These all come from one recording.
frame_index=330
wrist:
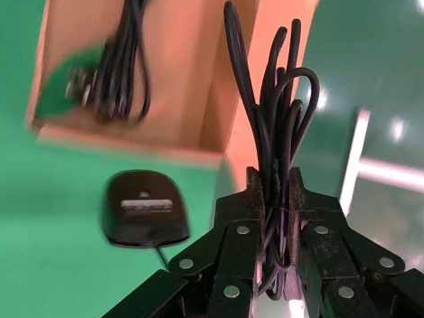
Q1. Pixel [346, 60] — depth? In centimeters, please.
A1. Roughly 58 cm

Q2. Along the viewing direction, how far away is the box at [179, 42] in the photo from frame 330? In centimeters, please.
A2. Roughly 42 cm

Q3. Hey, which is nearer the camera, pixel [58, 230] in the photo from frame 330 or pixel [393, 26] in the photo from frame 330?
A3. Pixel [58, 230] in the photo from frame 330

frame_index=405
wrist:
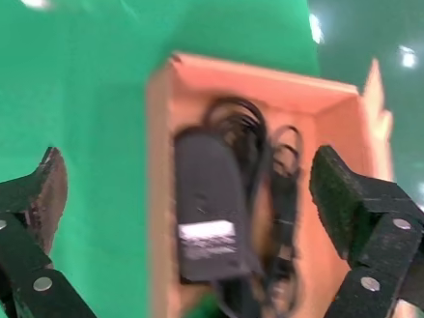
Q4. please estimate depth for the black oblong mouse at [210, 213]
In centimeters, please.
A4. Roughly 30 cm

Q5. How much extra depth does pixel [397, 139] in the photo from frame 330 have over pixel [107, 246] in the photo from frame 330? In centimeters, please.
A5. Roughly 28 cm

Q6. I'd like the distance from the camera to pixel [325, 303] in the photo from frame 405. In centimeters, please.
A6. Roughly 36 cm

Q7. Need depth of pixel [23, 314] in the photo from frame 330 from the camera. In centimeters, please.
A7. Roughly 37 cm

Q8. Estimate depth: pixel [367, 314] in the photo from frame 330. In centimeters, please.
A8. Roughly 8 cm

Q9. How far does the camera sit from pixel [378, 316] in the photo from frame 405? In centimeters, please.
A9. Roughly 8 cm

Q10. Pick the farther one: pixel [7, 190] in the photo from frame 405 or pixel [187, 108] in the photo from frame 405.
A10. Pixel [187, 108] in the photo from frame 405

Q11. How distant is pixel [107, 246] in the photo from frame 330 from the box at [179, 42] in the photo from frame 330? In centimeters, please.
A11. Roughly 22 cm

